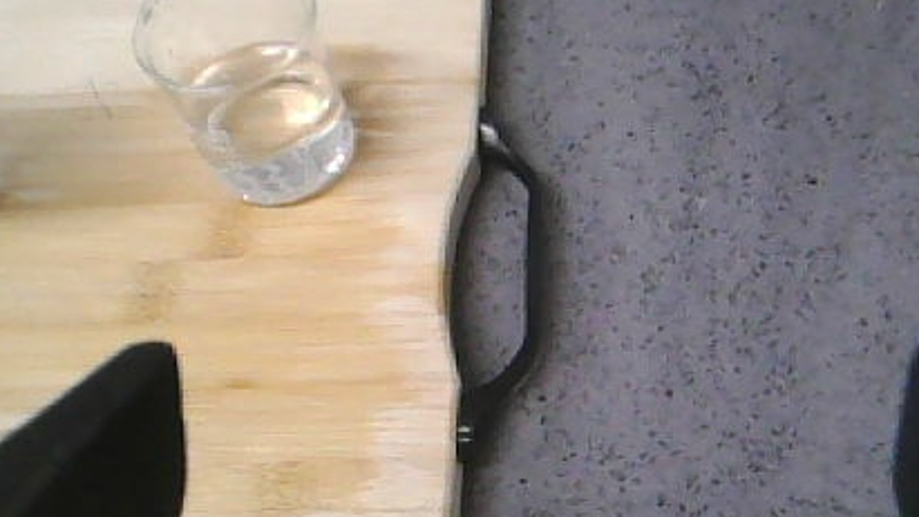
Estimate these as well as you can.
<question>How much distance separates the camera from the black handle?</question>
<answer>approx. 29.0 centimetres</answer>
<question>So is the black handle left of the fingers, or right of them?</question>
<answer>left</answer>
